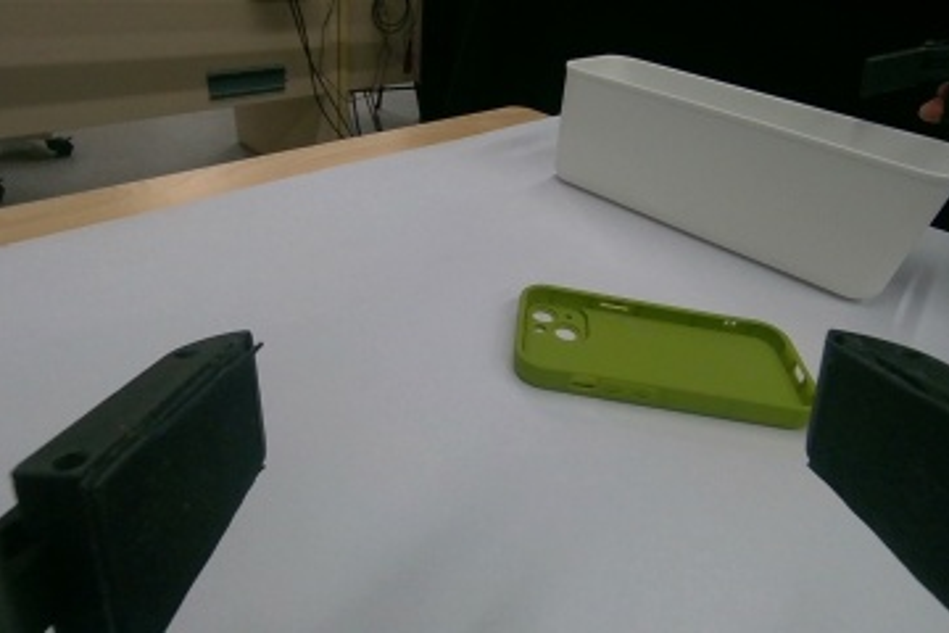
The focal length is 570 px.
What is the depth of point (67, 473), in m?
0.054
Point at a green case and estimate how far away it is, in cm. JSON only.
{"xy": [612, 349], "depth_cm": 30.6}
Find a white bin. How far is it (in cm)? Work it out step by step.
Position in the image: (810, 188)
Edges: (559, 128), (923, 226)
Apparent size = √((923 − 559)² + (226 − 128)²) = 377 px
Actual size ≈ 25.7 cm
Depth = focal length × actual size ÷ apparent size = 570 × 25.7 ÷ 377 = 38.9 cm
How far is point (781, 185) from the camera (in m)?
0.379
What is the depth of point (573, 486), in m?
0.232
